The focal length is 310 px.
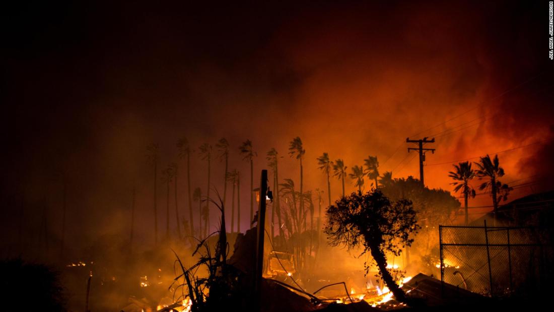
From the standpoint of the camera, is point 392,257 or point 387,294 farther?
point 392,257

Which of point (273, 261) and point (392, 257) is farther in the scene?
point (392, 257)

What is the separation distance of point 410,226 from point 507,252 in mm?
7828

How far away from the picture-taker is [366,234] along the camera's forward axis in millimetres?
17141

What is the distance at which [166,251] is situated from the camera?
56.2m

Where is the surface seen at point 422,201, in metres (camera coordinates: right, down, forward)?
(15.86, 4.93, 33.69)

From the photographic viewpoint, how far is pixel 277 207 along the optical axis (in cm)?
6862

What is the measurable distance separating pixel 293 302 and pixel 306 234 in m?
59.2

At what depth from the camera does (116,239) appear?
57344 mm

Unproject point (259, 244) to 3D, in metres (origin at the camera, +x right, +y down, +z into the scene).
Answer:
(-0.45, 2.28, 8.01)

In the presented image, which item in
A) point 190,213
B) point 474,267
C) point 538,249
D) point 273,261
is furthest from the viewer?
point 190,213

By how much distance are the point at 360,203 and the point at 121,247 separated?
175 ft

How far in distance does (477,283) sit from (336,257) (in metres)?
39.8

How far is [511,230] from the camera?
67.3 feet

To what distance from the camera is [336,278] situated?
43.6 metres

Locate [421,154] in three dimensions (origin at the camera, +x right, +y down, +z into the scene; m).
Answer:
(14.82, -0.10, 31.81)

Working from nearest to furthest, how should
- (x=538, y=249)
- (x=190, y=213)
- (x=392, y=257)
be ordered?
(x=538, y=249), (x=392, y=257), (x=190, y=213)

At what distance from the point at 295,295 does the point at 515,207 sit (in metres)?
16.2

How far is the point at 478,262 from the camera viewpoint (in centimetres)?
2409

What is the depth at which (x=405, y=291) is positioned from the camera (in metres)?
18.4

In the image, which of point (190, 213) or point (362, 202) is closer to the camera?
point (362, 202)

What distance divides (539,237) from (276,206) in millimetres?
54573

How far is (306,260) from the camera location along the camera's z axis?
66.1 m
